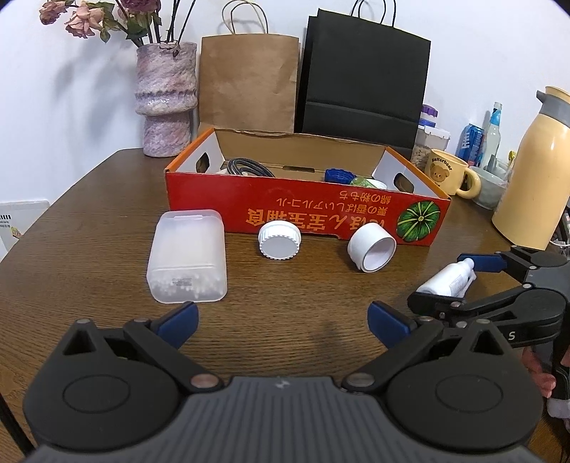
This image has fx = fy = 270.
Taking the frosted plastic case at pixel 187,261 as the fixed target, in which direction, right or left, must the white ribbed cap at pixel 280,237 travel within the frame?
left
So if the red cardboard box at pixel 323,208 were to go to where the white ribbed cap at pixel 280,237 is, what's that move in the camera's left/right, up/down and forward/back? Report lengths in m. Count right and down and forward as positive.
(-0.045, 0.030, -0.034)
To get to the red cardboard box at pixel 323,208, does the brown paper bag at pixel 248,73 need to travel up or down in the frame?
down
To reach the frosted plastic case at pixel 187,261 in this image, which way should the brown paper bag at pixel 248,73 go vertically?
down
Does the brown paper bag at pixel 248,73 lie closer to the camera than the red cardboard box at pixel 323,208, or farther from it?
farther
